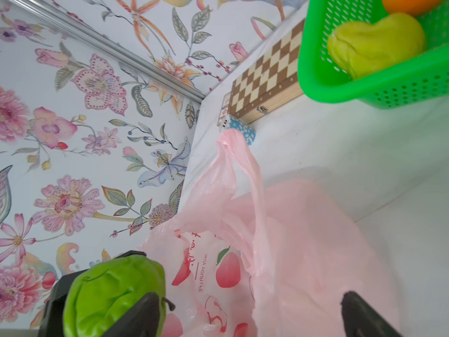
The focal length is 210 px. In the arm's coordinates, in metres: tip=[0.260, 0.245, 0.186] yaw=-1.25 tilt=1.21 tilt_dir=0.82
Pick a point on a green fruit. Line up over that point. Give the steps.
Green fruit: at (107, 299)
Spot straight below the gripper: (400, 303)
Gap right in the picture ≈ -0.105 m
Gap up in the picture ≈ 0.003 m
Picture right, in the arm's axes = (cos(yaw), sin(yaw)) = (cos(-1.25), sin(-1.25)) = (0.315, -0.949)
Picture up, in the arm's axes = (-sin(yaw), cos(yaw)) = (0.949, 0.315)
Move = gap right × picture right + gap up × picture up = -0.105 × (0.315, -0.949) + 0.003 × (0.949, 0.315) = (-0.030, 0.101) m
Target = tip + move = (0.260, 0.245) + (-0.030, 0.101) = (0.230, 0.346) m
Length of the move = √((-0.030)² + 0.101²) = 0.105 m
Lined up before moving (within 0.02 m)? 0.105 ≥ 0.02, so no
